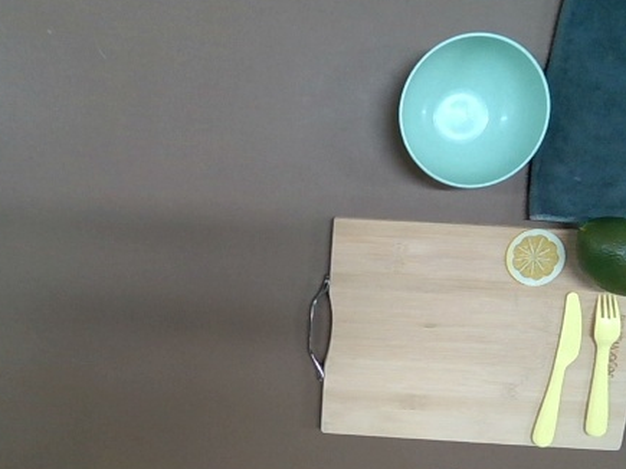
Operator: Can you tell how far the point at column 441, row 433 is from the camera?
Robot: Around 0.594 meters
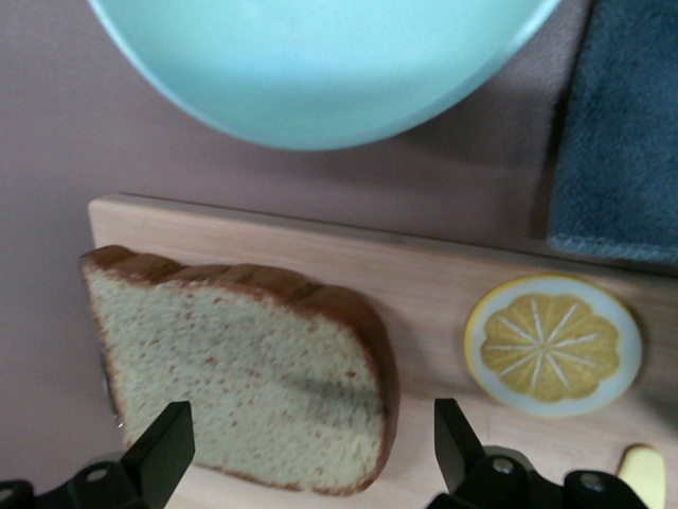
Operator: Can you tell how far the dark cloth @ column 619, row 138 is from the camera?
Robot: Around 0.126 meters
